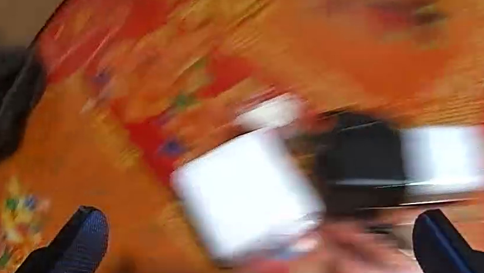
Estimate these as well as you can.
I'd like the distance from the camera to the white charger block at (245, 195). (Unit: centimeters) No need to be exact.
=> 18 centimeters from the camera.
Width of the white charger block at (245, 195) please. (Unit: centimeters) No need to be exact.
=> 6 centimeters, roughly.
